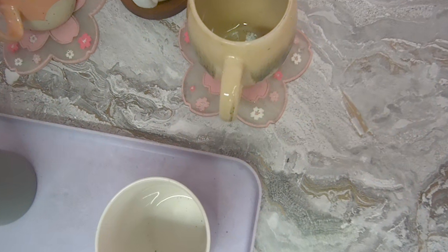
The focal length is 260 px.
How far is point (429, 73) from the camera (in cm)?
28.8
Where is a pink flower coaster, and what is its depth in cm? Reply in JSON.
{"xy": [259, 107], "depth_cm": 29.3}
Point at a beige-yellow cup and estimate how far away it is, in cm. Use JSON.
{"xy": [242, 10], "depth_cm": 27.5}
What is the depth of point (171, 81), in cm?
30.6
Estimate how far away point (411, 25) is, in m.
0.30
